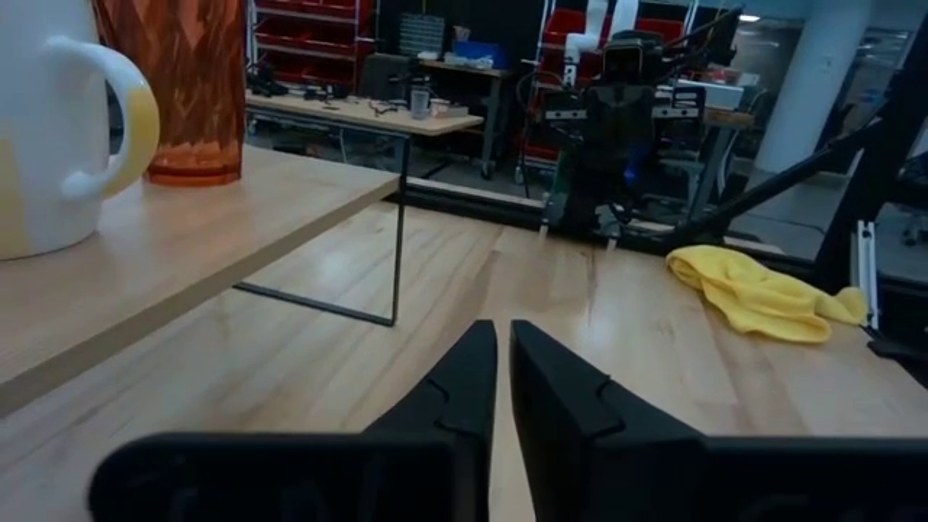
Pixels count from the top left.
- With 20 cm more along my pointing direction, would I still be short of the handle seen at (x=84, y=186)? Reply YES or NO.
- NO
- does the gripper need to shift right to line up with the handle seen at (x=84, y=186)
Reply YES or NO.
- NO
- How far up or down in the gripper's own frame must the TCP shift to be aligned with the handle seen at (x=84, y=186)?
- up by 2.1 cm
